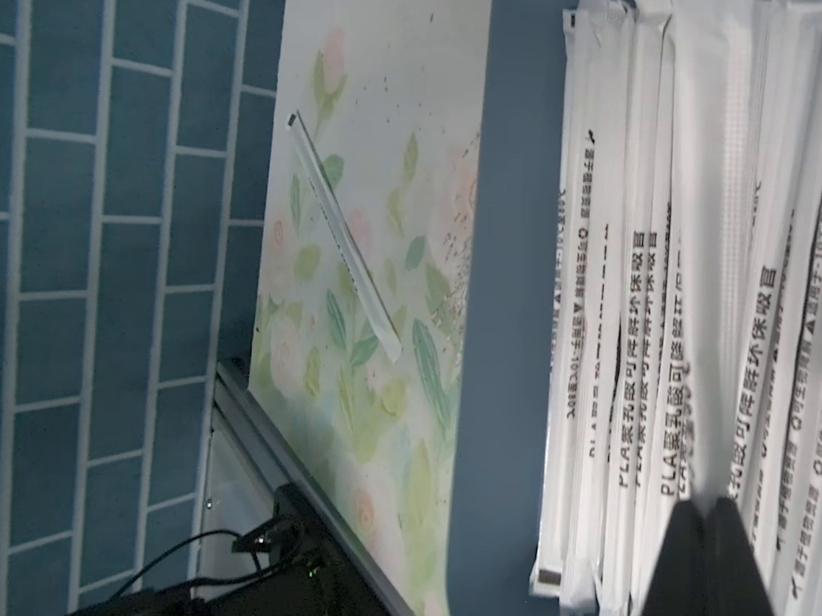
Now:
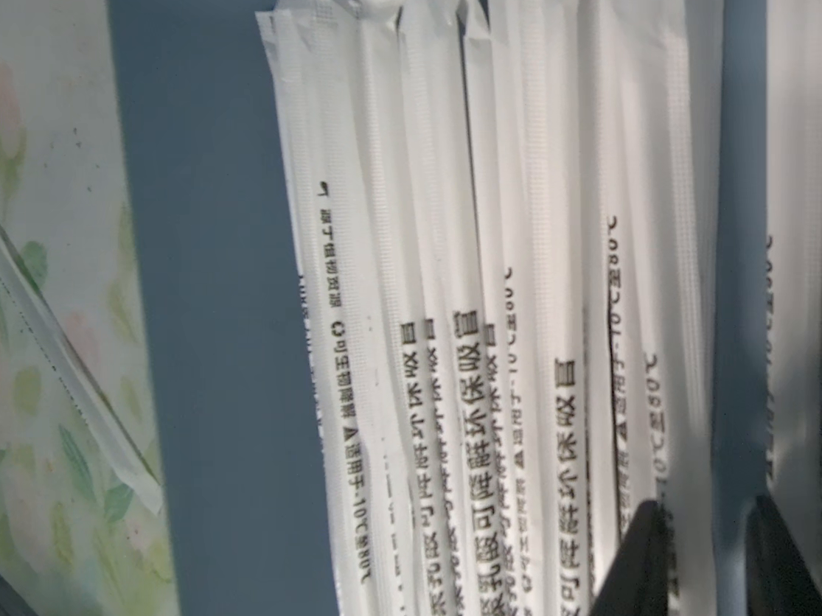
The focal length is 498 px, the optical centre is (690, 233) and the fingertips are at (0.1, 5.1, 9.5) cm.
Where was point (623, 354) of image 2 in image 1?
[821, 271]
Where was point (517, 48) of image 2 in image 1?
[774, 53]
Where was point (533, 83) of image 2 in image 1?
[782, 79]
